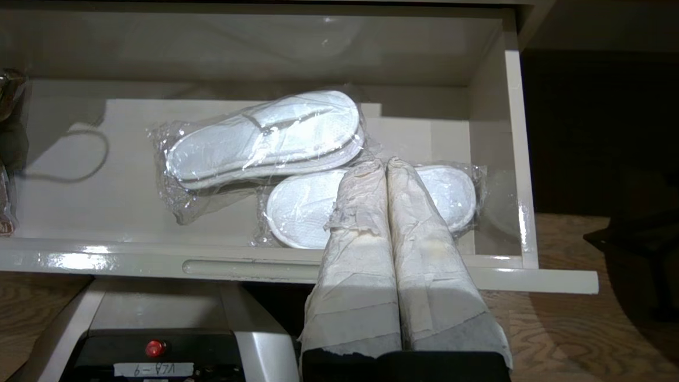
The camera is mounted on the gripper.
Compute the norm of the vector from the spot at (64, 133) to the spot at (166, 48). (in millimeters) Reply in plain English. The real-world distance between the spot at (64, 133) and the spot at (166, 48) is approximately 220 millimeters.
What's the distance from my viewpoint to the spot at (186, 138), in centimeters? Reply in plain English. Seen from the camera, the spot at (186, 138) lies at a depth of 51.1 centimeters.
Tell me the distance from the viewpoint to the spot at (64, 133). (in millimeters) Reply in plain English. The spot at (64, 133) is at a depth of 555 millimeters.
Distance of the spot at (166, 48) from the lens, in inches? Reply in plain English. Measured from the camera, the spot at (166, 48) is 19.2 inches away.
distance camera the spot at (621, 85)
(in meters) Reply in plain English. In this image, the depth of the spot at (621, 85) is roughly 0.919 meters.
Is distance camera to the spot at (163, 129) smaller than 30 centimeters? Nope
